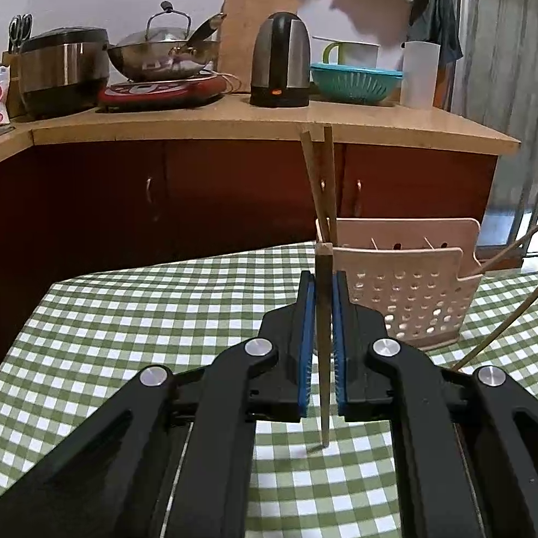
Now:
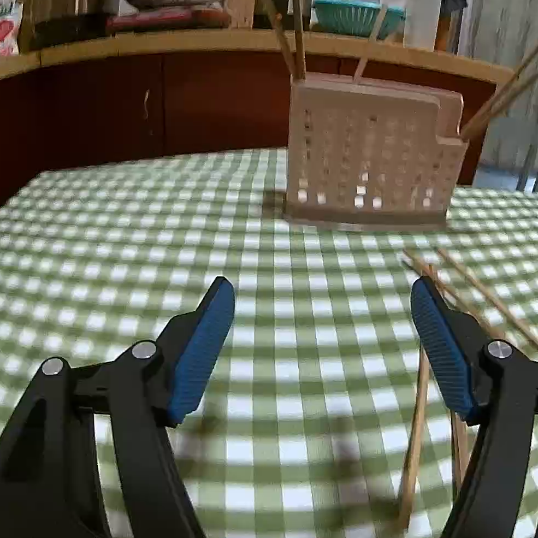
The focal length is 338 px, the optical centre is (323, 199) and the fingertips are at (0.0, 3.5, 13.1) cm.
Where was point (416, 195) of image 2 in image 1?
[435, 323]
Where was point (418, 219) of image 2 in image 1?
[436, 340]
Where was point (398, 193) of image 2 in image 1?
[420, 325]
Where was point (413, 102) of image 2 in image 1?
[438, 253]
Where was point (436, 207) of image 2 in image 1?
[452, 327]
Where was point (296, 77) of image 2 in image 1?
[327, 238]
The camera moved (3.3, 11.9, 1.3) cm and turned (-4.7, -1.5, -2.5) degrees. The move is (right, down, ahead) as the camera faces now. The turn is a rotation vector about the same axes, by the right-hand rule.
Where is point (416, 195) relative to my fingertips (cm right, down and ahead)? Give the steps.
Same point in image 1: (435, 323)
Lens distortion: too large to triangulate
Depth: about 34.0 cm
Right of the camera: about 9.6 cm
Down from the camera: about -0.4 cm
Offset = (right, down, depth) - fingertips = (9.6, -0.4, 34.0) - (0.0, 3.5, 13.1) = (9.6, -3.9, 20.9) cm
Is that point where the fingertips would close? no
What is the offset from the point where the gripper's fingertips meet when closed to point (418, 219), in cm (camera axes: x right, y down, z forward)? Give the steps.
Same point in image 1: (436, 340)
Lens distortion: too large to triangulate
Depth: about 35.6 cm
Right of the camera: about 10.3 cm
Down from the camera: about 2.2 cm
Offset = (right, down, depth) - fingertips = (10.3, 2.2, 35.6) - (0.0, 3.5, 13.1) = (10.3, -1.3, 22.5) cm
Is that point where the fingertips would close? no
